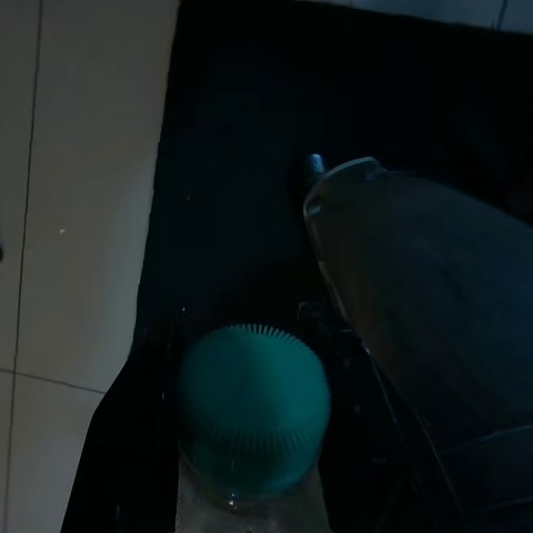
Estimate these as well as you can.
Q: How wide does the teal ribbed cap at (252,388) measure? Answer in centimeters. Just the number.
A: 2.4
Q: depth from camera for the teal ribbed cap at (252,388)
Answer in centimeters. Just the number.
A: 7.1
